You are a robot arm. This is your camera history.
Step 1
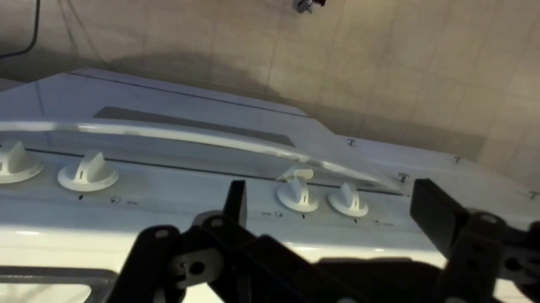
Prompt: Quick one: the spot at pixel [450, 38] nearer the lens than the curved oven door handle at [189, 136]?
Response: no

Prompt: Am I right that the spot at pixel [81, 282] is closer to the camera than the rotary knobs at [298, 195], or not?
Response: yes

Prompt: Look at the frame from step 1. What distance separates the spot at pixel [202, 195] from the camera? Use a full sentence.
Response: The image puts the spot at pixel [202, 195] at a depth of 38.2 centimetres.

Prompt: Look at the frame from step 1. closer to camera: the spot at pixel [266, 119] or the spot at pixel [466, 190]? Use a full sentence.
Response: When the spot at pixel [266, 119] and the spot at pixel [466, 190] are compared by distance to the camera, the closer is the spot at pixel [266, 119].

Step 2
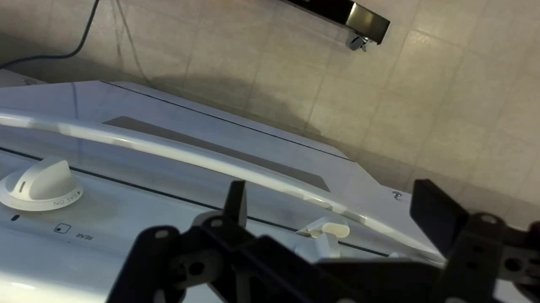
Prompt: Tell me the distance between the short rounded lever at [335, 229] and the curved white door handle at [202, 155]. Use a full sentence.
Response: As the crow flies, the short rounded lever at [335, 229] to the curved white door handle at [202, 155] is 16.7 centimetres.

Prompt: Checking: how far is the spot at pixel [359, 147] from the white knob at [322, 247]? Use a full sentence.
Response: A straight line from the spot at pixel [359, 147] to the white knob at [322, 247] would be 95.8 centimetres long.

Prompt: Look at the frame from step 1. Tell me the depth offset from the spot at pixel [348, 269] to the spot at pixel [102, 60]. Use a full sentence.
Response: From the viewpoint, the spot at pixel [102, 60] is farther than the spot at pixel [348, 269] by approximately 100.8 centimetres.

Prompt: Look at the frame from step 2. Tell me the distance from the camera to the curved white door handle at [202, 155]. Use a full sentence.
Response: The image puts the curved white door handle at [202, 155] at a depth of 34.9 centimetres.

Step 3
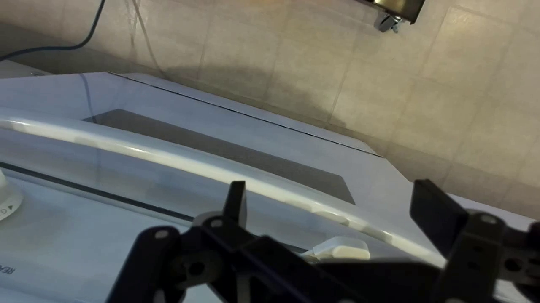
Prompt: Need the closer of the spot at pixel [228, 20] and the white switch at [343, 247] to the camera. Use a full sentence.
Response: Depth-wise, of the spot at pixel [228, 20] and the white switch at [343, 247], the nearer is the white switch at [343, 247].

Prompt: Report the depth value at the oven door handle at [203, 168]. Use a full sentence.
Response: The z-distance from the camera to the oven door handle at [203, 168] is 28.1 centimetres.

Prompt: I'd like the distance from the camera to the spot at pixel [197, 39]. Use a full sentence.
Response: The distance between the lens and the spot at pixel [197, 39] is 101.9 centimetres.

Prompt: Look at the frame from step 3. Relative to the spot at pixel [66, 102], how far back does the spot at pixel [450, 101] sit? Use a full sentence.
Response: The range offset of the spot at pixel [450, 101] beyond the spot at pixel [66, 102] is 56.8 centimetres.

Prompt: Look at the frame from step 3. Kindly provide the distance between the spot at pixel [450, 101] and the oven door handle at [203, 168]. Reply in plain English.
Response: Straight-line distance, the spot at pixel [450, 101] to the oven door handle at [203, 168]: 102.5 centimetres.

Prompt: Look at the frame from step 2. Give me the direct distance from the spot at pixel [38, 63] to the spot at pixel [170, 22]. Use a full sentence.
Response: The Euclidean distance from the spot at pixel [38, 63] to the spot at pixel [170, 22] measures 47.4 centimetres.

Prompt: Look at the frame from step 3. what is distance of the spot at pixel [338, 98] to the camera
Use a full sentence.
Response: Along the camera's viewing axis, the spot at pixel [338, 98] is 105.8 centimetres out.

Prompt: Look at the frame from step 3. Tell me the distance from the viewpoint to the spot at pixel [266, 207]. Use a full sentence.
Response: Relative to the camera, the spot at pixel [266, 207] sits at a depth of 35.3 centimetres.

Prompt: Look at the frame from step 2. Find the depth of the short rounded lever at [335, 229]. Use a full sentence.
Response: The image puts the short rounded lever at [335, 229] at a depth of 33.1 centimetres.

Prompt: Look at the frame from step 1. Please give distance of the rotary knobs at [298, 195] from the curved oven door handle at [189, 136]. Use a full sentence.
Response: The vector from the rotary knobs at [298, 195] to the curved oven door handle at [189, 136] has a length of 17.7 centimetres.

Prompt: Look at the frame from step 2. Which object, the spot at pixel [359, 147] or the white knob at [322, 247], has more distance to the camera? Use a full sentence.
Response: Between the spot at pixel [359, 147] and the white knob at [322, 247], the one lying at greater depth is the spot at pixel [359, 147].

